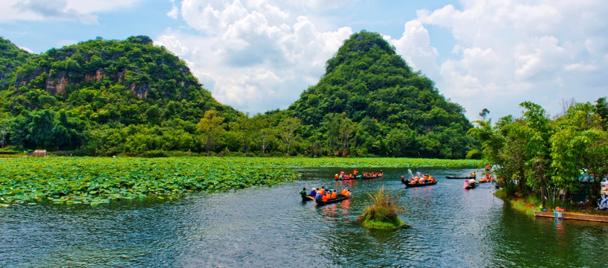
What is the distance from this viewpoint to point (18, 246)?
45.2ft

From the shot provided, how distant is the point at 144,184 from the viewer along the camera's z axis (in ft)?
89.0

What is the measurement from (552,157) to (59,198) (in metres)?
29.6

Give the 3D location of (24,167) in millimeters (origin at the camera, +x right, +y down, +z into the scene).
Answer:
(-25548, 3096, 31547)

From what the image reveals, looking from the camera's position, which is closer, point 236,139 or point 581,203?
point 581,203

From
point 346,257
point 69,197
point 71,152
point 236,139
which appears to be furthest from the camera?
point 236,139

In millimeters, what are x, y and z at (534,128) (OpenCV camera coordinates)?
(13569, -329, 20328)

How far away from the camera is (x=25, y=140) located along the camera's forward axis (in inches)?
2586

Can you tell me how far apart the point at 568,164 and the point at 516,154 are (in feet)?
13.2

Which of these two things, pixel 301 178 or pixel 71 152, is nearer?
pixel 301 178

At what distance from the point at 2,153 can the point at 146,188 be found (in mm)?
50924

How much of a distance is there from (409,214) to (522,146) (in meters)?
7.94

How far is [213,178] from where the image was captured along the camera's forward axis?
32.3 m

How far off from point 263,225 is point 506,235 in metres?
12.1

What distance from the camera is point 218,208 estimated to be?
22.0 m

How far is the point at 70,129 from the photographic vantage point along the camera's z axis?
68.7 metres

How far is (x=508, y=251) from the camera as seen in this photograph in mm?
14328

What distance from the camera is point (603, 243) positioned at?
14.8 m

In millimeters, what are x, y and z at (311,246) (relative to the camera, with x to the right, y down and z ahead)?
(338, 4841, 14914)

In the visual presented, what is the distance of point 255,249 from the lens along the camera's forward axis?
14352mm

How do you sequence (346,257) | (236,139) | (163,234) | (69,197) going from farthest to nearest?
(236,139) → (69,197) → (163,234) → (346,257)

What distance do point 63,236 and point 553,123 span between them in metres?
27.0

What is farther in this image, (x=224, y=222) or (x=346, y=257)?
(x=224, y=222)
